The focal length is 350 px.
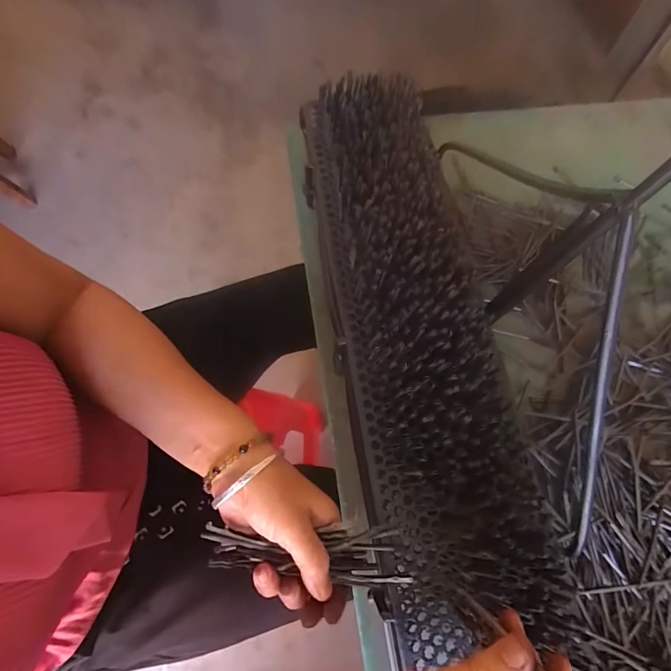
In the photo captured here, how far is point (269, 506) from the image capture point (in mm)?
232

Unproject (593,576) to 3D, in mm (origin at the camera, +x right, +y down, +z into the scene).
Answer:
(252, 235, 308)

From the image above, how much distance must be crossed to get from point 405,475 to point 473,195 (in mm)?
395

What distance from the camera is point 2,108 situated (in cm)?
128.0

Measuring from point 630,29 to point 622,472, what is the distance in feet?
4.738

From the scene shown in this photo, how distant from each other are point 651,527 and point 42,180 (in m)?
1.750

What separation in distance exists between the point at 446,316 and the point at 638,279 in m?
0.353

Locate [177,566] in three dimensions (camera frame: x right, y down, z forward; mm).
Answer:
(-155, 230, 353)

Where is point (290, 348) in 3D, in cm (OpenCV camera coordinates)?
(-7.9, 2.6, 66.6)

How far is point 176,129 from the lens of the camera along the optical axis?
54.37 inches

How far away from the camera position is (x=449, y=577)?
0.828ft

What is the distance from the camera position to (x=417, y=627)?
0.238 meters

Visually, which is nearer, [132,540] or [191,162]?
[132,540]

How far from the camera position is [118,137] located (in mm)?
1407

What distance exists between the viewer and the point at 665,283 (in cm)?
44.1

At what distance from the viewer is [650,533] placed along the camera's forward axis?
1.047 feet

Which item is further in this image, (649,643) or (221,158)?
(221,158)

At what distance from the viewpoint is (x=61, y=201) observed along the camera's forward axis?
50.20 inches

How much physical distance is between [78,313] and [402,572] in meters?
0.316

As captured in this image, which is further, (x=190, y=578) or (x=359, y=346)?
(x=190, y=578)

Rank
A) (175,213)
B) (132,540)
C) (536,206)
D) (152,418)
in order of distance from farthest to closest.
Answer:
(175,213) > (536,206) > (132,540) > (152,418)

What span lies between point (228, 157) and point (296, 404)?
0.944 metres

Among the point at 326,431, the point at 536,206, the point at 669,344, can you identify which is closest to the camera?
the point at 669,344
